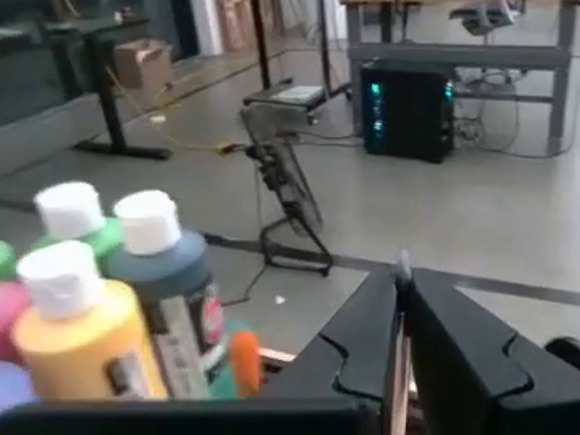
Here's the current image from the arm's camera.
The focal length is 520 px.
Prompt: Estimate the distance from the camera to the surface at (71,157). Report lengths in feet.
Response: 10.9

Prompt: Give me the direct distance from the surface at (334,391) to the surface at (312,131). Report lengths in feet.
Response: 10.7

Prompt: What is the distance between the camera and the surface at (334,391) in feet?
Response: 0.2

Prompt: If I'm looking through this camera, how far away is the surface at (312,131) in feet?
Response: 10.7

